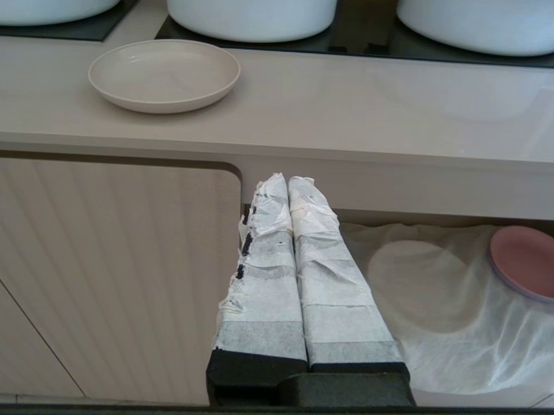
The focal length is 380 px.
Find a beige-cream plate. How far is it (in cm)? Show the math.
Pixel: (164, 74)
Edge pixels: (88, 76), (239, 76)
Size in the image = 239 - 88 = 151 px
True size: about 19.3 cm
Distance = focal length * true size / size in the image = 380 * 19.3 / 151 = 48.6 cm
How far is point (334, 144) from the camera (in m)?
0.439
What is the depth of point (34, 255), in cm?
57.3
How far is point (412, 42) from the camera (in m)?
0.676
